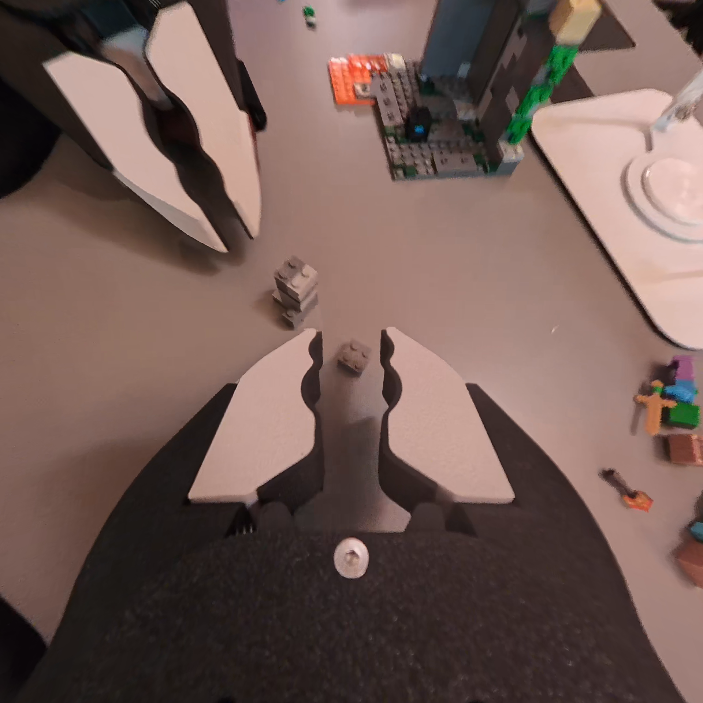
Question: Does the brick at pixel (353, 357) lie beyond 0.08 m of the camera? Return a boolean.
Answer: true

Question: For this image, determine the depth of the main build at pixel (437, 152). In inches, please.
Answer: 9.0 in, roughly.

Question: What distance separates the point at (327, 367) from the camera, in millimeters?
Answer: 176 mm from the camera.

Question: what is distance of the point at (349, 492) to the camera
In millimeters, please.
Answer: I'd say 156 mm.

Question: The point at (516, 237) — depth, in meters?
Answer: It's about 0.217 m away.

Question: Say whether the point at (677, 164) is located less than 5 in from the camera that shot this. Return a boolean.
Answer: false

